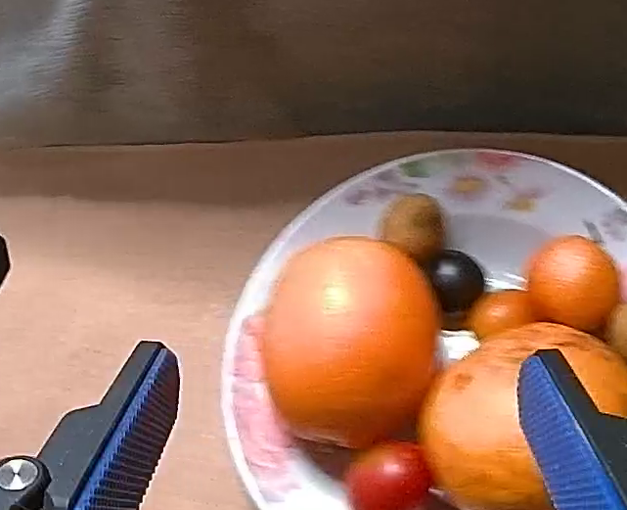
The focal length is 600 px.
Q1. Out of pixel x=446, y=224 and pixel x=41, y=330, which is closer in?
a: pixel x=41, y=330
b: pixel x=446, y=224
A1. b

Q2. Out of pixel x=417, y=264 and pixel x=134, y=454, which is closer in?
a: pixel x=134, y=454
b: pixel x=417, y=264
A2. a

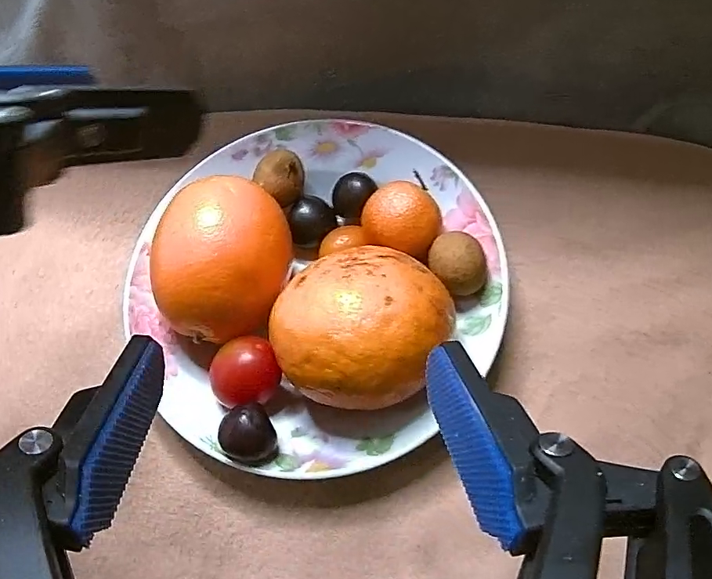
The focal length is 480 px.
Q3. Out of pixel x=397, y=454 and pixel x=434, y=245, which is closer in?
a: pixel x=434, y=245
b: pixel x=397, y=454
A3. b

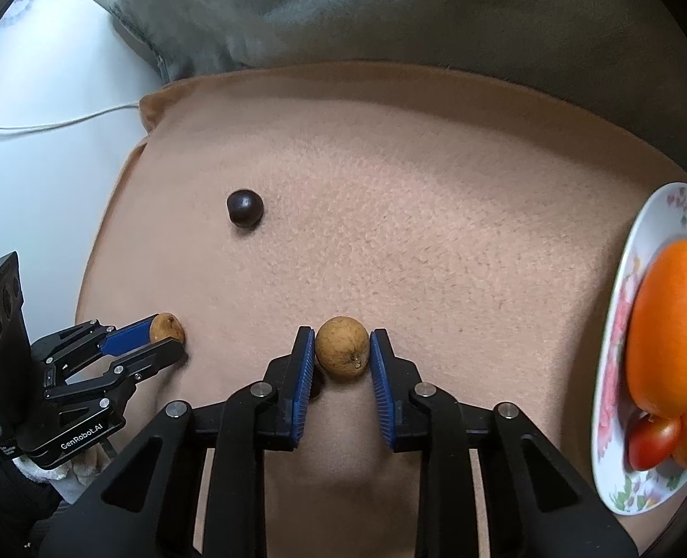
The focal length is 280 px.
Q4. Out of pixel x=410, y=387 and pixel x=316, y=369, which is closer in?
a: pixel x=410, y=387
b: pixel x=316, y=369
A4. a

